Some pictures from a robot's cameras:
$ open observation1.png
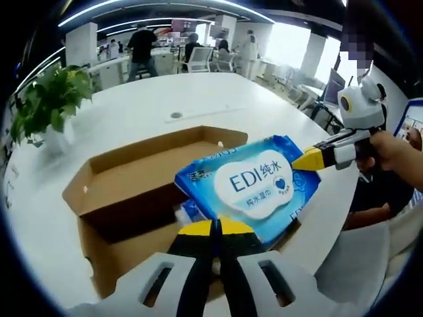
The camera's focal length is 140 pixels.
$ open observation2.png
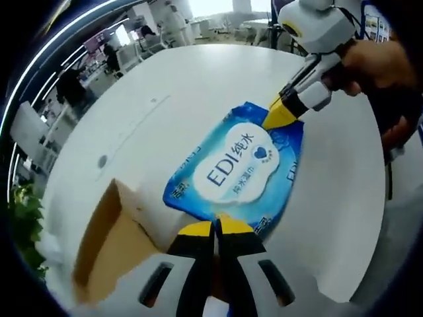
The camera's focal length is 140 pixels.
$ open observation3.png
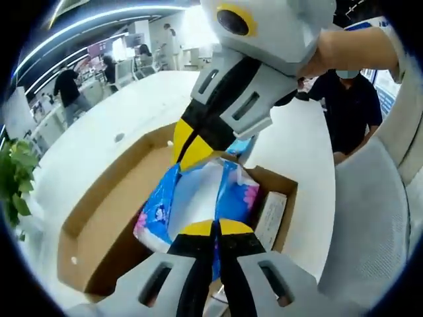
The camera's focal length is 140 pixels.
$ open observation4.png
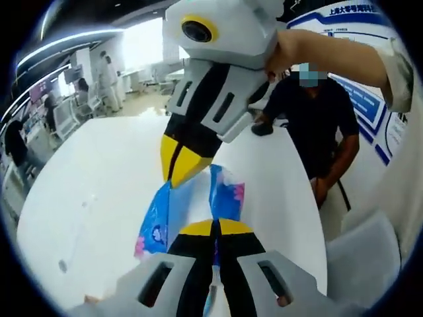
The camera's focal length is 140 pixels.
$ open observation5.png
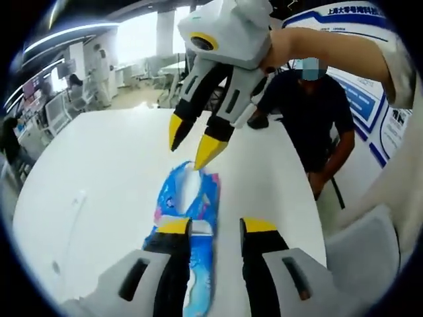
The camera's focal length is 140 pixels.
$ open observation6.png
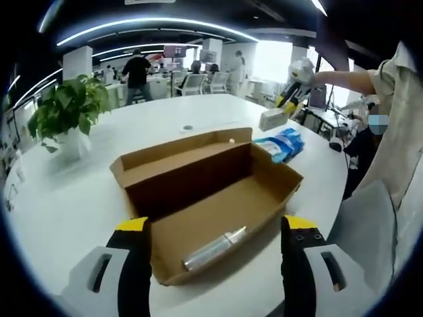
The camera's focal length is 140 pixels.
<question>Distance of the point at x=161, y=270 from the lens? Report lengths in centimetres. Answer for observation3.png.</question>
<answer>I'd say 4.4 centimetres.</answer>
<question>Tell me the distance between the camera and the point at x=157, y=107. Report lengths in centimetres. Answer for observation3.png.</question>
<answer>About 47.0 centimetres from the camera.</answer>
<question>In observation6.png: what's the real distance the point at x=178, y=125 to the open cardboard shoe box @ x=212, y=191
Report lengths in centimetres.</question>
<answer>About 37.3 centimetres, straight-line.</answer>
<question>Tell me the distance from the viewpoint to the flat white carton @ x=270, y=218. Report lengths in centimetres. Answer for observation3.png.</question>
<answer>It's roughly 15.1 centimetres from the lens.</answer>
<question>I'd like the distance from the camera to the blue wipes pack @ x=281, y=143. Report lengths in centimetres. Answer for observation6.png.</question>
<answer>45.8 centimetres, roughly.</answer>
